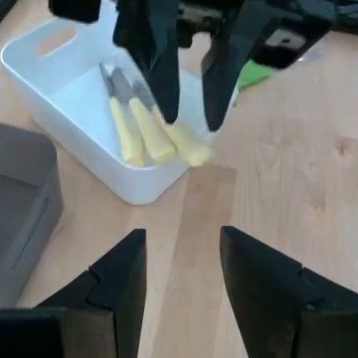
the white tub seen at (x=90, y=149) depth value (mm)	271
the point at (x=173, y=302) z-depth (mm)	269
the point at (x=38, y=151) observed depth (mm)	270
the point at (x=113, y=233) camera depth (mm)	292
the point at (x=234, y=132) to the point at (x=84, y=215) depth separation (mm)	73
